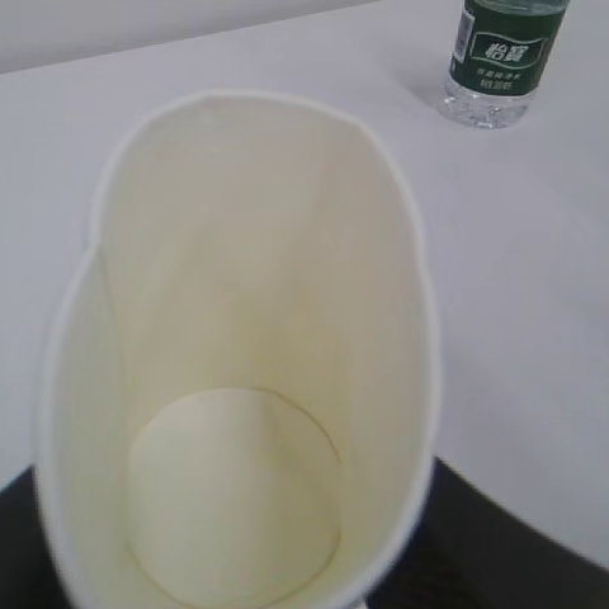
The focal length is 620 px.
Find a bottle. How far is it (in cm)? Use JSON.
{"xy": [503, 61], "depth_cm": 40.0}
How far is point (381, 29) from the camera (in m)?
0.538
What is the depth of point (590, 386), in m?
0.284
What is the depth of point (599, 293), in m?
0.323
